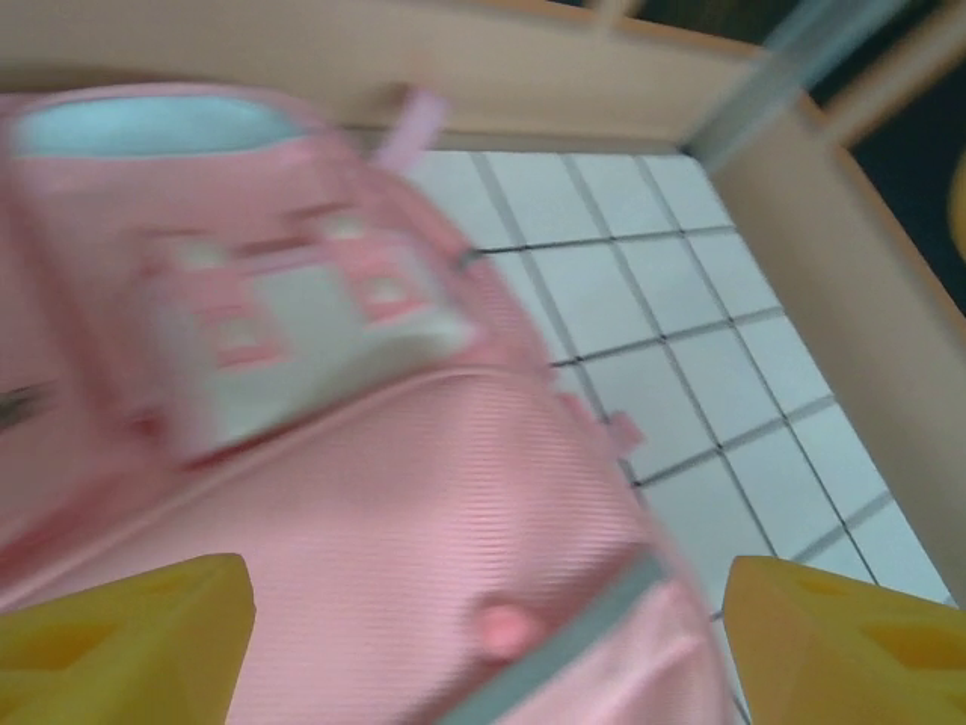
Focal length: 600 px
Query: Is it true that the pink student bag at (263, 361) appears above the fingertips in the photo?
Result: Yes.
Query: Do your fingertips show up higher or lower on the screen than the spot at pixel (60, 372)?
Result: Lower.
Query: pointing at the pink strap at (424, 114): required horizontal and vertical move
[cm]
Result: Left by 4.4 cm, up by 4.4 cm.
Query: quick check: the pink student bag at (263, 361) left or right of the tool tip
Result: Left.
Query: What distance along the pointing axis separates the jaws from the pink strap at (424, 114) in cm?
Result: 40.1 cm.
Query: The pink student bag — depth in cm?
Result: 19.8 cm.
